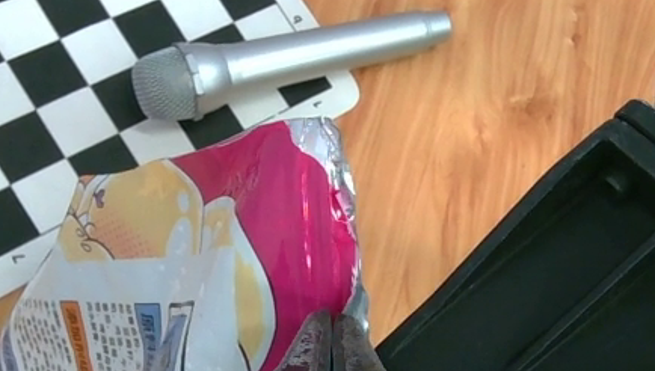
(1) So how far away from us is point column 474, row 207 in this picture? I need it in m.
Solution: 0.489 m
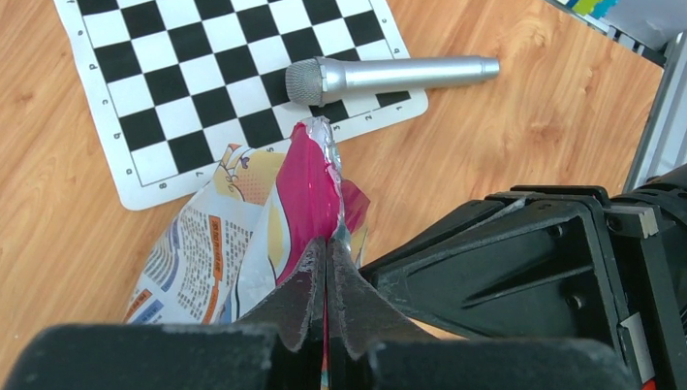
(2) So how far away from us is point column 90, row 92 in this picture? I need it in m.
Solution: 0.405 m
